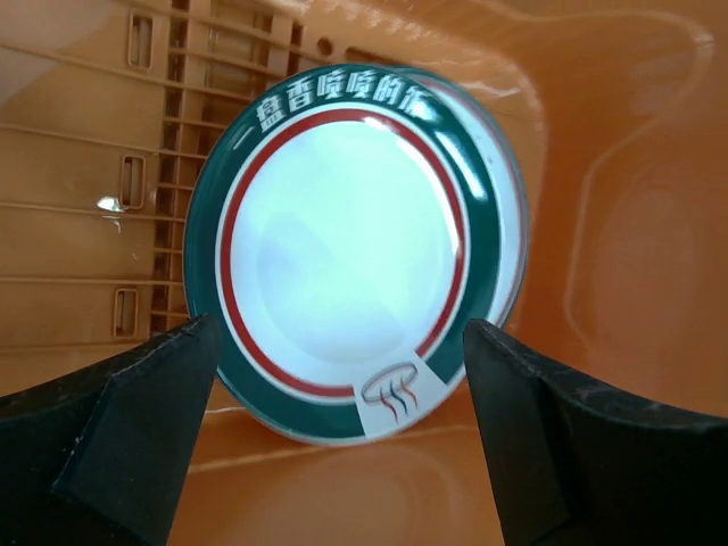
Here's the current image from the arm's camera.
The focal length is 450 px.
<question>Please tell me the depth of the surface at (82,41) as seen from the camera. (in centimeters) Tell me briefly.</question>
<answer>The surface at (82,41) lies at roughly 19.0 cm from the camera.</answer>
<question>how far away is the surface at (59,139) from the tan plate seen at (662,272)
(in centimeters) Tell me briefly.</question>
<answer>I can't see the tan plate here.</answer>
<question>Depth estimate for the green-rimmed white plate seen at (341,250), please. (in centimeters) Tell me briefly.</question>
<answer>Along the camera's viewing axis, the green-rimmed white plate seen at (341,250) is 21.5 cm out.</answer>
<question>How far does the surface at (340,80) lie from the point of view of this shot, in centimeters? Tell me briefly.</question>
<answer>The estimated depth of the surface at (340,80) from the camera is 18.8 cm.</answer>
